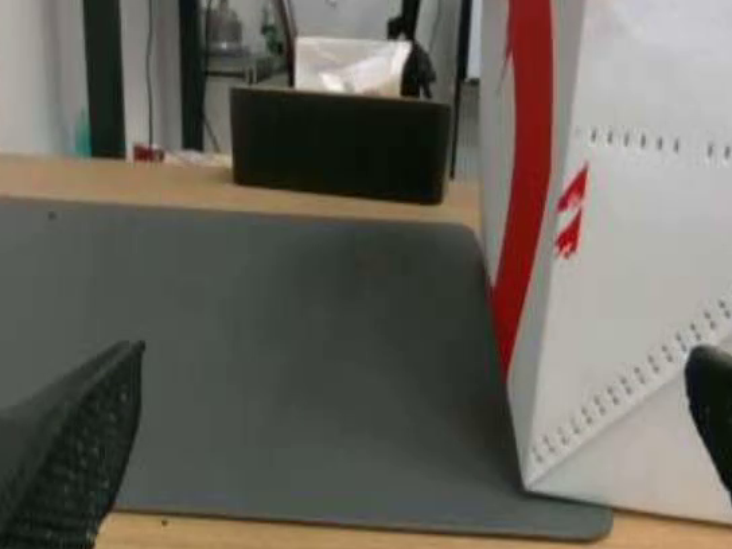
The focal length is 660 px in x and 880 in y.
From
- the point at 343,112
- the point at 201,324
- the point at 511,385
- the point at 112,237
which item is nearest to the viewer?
the point at 511,385

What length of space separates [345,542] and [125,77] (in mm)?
986

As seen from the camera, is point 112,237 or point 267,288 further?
point 112,237

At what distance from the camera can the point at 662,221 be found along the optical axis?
19.7 cm

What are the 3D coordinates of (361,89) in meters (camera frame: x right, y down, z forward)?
(-0.006, -0.146, 0.705)

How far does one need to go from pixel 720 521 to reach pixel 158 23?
4.120 ft

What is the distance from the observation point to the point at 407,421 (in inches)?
10.56

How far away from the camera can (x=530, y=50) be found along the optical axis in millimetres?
246

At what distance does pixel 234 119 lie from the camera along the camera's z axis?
2.298ft

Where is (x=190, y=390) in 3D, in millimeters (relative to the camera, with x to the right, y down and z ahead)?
(-77, 39, 283)

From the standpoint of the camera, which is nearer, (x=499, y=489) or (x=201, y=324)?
(x=499, y=489)

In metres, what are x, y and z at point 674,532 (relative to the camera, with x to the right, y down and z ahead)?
(0.100, 0.063, 0.209)

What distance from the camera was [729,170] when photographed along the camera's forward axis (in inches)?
7.52

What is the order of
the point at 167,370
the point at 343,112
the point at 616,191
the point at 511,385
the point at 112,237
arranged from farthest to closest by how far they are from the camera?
the point at 343,112 > the point at 112,237 > the point at 167,370 > the point at 511,385 > the point at 616,191

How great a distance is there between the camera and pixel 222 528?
204 millimetres

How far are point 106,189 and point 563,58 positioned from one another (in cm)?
54.2

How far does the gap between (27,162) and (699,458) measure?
752mm

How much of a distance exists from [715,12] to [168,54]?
1.33 meters

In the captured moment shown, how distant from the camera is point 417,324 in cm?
36.7

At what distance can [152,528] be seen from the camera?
0.20 metres

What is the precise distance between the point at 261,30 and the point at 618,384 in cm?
259.8

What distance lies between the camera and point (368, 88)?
2.307 feet

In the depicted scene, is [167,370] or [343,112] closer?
[167,370]
